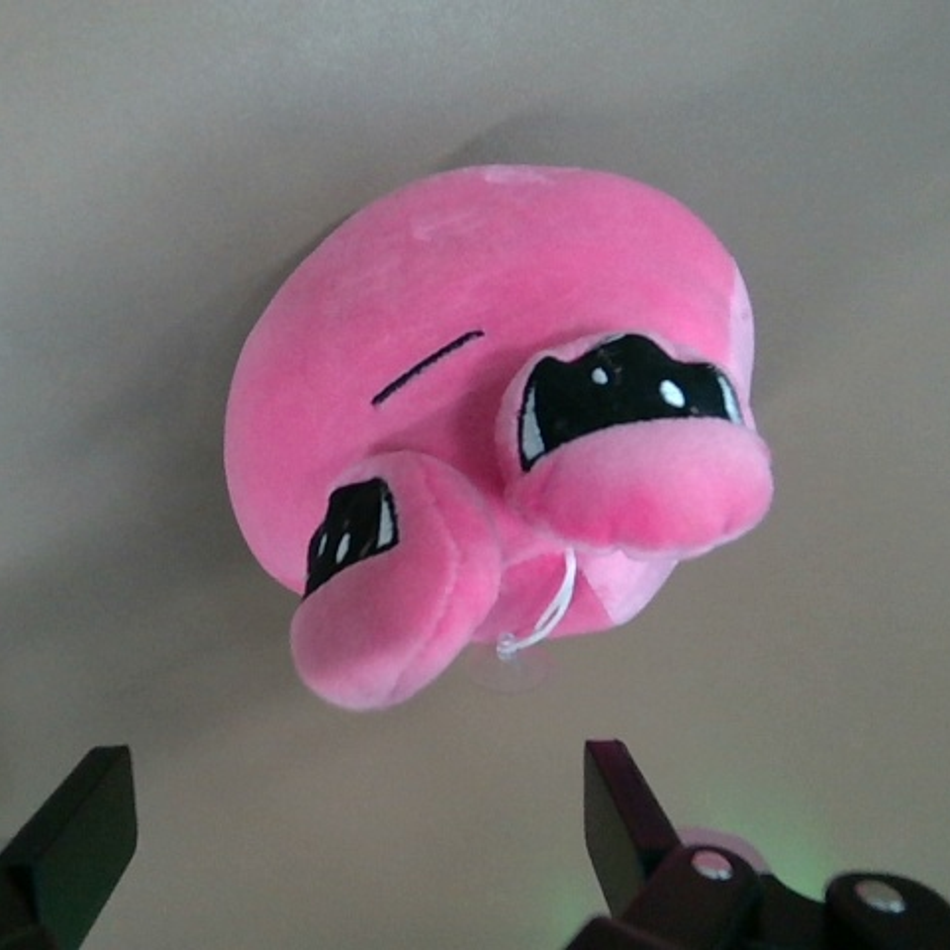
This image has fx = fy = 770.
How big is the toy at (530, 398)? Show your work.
Actual size ≈ 17.0 cm
Opposite edges: (232, 503), (751, 321)
Size in the image = sqrt((751 - 232)^2 + (503 - 321)^2) = 550 px
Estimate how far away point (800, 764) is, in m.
0.46
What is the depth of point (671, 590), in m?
0.39
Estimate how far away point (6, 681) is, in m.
0.41
